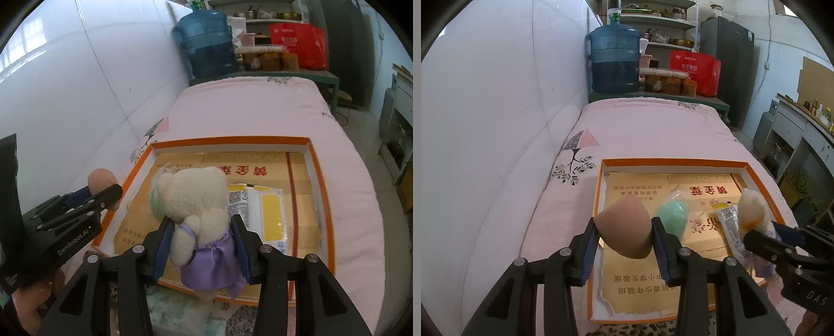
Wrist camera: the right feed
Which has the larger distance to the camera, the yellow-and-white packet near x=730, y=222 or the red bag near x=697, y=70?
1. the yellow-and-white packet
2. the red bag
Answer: 2. the red bag
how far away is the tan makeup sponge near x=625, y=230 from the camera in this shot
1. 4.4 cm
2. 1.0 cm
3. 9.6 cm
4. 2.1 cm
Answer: 3. 9.6 cm
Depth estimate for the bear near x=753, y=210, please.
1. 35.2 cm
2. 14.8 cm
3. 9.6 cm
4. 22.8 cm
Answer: 3. 9.6 cm
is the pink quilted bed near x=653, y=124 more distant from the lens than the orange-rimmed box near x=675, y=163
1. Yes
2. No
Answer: 1. Yes
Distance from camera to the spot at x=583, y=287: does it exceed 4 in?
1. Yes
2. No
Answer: 1. Yes
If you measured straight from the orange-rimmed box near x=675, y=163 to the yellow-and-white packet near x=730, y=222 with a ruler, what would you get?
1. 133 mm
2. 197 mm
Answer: 1. 133 mm
